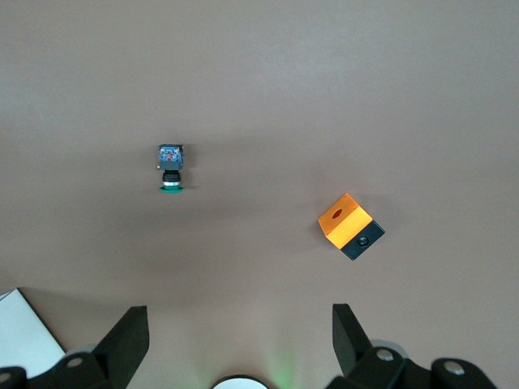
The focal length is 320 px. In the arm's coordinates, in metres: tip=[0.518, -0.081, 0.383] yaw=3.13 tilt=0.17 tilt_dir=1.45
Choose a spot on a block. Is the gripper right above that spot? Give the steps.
Block: at (346, 224)
Going straight down, the gripper lands at: (256, 166)
Offset right in the picture ≈ 0.140 m
Offset up in the picture ≈ -0.079 m
Picture right, in the arm's axes = (cos(yaw), sin(yaw)) = (cos(3.13), sin(3.13)) = (-1.000, 0.012)
Picture up, in the arm's axes = (-sin(yaw), cos(yaw)) = (-0.012, -1.000)
Move = offset right · picture right + offset up · picture up = 0.140 · (-1.000, 0.012) + (-0.079) · (-0.012, -1.000) = (-0.139, 0.081) m
Goal = tip + move = (0.518, -0.081) + (-0.139, 0.081) = (0.379, 0.000) m
Distance to move = √((-0.139)² + 0.081²) = 0.161 m
Lined up (within 0.02 m)? 0.161 ≥ 0.02, so no
